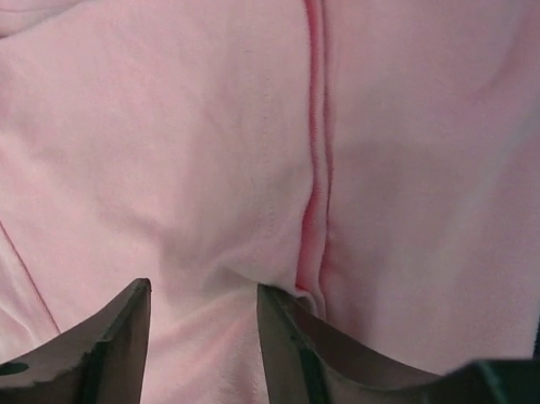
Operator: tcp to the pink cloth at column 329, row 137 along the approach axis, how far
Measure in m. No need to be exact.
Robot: Roughly 0.03 m
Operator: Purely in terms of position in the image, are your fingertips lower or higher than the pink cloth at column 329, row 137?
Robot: Lower
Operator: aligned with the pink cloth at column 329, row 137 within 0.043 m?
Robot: No
